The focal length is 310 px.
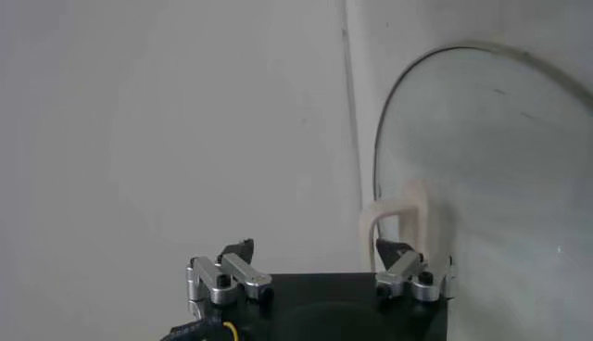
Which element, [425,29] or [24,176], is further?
[24,176]

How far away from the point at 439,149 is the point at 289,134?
0.750 feet

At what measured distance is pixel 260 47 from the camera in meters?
0.393

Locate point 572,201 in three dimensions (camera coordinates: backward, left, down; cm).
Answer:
(-13.4, -12.2, 1.2)

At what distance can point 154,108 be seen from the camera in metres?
0.389

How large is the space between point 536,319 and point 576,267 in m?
0.045

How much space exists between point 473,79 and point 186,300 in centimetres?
45.5

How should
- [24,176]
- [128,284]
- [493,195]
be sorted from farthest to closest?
[128,284] > [24,176] > [493,195]

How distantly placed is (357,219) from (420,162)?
21.6cm

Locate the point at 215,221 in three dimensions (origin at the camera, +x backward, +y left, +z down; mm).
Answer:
(-432, 119, 67)

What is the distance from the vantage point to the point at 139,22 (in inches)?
14.43

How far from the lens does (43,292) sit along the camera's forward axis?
1.378ft

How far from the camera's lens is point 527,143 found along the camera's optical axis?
151 millimetres

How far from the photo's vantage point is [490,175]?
18.1 cm

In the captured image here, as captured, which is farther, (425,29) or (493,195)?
(425,29)

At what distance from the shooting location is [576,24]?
0.400 ft

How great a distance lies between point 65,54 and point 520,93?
458 millimetres

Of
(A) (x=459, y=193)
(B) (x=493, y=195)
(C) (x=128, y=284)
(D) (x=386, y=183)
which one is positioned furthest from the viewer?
(C) (x=128, y=284)

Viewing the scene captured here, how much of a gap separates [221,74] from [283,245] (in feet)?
0.833

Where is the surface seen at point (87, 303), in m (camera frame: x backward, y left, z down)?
(-0.432, 0.304, 0.186)

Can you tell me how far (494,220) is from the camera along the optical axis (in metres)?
0.183

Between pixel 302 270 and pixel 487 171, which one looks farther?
pixel 302 270

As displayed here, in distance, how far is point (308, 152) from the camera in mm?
429
